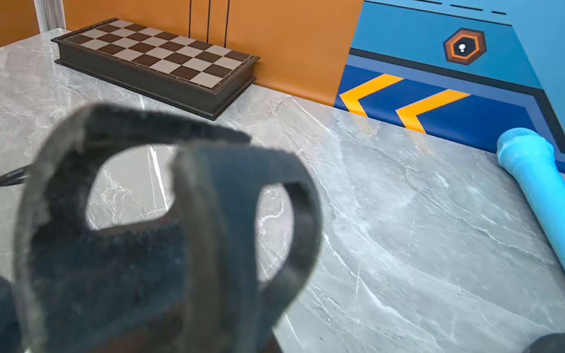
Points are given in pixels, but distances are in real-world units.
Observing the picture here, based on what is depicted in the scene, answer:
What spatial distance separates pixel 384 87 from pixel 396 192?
196 millimetres

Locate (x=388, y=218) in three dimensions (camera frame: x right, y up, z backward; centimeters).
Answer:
(9.9, -3.7, -38.7)

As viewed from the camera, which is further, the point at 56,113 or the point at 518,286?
the point at 56,113

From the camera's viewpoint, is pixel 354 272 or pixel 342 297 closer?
pixel 342 297

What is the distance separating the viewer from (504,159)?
1.582 ft

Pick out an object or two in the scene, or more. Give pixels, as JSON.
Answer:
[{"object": "black clip", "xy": [162, 244]}]

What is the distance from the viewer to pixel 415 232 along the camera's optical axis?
14.96 inches

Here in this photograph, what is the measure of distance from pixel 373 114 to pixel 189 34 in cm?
34.1

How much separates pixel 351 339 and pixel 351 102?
37.8 cm

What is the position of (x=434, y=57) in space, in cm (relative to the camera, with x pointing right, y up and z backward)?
(20.0, 15.7, -51.5)

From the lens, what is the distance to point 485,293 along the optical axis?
34.4cm

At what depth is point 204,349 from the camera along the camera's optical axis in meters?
0.053

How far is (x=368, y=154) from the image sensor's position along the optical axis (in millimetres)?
468

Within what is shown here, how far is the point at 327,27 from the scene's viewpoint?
0.524m

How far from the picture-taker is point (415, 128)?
57.8 cm

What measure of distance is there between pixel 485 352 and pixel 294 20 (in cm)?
42.8

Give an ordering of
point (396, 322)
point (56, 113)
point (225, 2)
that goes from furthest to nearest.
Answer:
point (225, 2) > point (56, 113) > point (396, 322)

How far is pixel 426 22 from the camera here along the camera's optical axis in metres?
0.494
